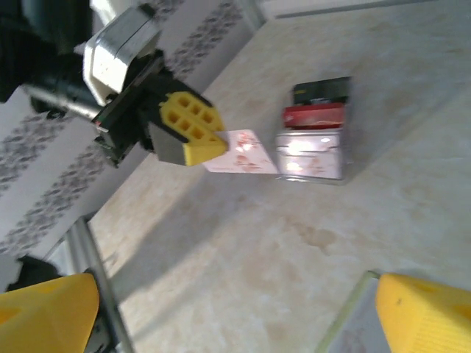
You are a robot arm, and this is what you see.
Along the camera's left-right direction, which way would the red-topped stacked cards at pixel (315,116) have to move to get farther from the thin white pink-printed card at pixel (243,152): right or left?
right
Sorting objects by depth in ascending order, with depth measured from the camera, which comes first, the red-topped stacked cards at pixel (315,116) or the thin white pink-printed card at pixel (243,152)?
the thin white pink-printed card
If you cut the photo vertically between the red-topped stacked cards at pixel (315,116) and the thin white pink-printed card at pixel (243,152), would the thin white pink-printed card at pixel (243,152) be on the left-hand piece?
yes
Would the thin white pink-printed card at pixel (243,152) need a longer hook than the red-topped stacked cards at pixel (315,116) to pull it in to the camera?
no
